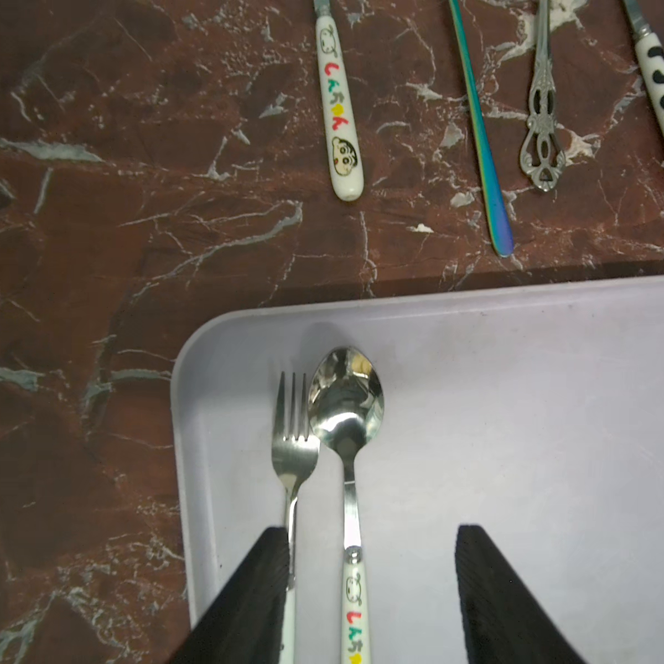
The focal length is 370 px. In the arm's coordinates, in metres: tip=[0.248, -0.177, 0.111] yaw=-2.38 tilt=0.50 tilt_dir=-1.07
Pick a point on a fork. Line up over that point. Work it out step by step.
Fork: pixel (296, 448)
Where the gripper would land: (346, 442)
Error right in the image: about -0.025 m
Error up in the image: about -0.004 m
Image right, in the arm's axes = (cos(yaw), sin(yaw)) = (cos(-2.38), sin(-2.38)) = (-0.724, -0.690)
Image up, in the arm's axes = (-sin(yaw), cos(yaw)) = (0.690, -0.724)
Move = error right * image right + error up * image up = -0.025 * (-0.724, -0.690) + (-0.004) * (0.690, -0.724) = (0.015, 0.020) m
New position = tip + move = (0.248, -0.177) + (0.015, 0.020) = (0.263, -0.157) m
Distance to move = sqrt(0.015^2 + 0.020^2) = 0.025 m
Lined up before the move (within 0.02 m)? 0.025 >= 0.02, so no
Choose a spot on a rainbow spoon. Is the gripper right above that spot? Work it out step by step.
Rainbow spoon: pixel (488, 176)
Where the gripper would land: (346, 442)
Error right in the image: about 0.075 m
Error up in the image: about 0.127 m
Image right, in the arm's axes = (cos(yaw), sin(yaw)) = (cos(-2.38), sin(-2.38)) = (-0.724, -0.690)
Image up, in the arm's axes = (-sin(yaw), cos(yaw)) = (0.690, -0.724)
Move = error right * image right + error up * image up = 0.075 * (-0.724, -0.690) + 0.127 * (0.690, -0.724) = (0.033, -0.144) m
New position = tip + move = (0.248, -0.177) + (0.033, -0.144) = (0.281, -0.321) m
Distance to move = sqrt(0.033^2 + (-0.144)^2) = 0.148 m
Lined up (within 0.02 m)? 0.148 >= 0.02, so no
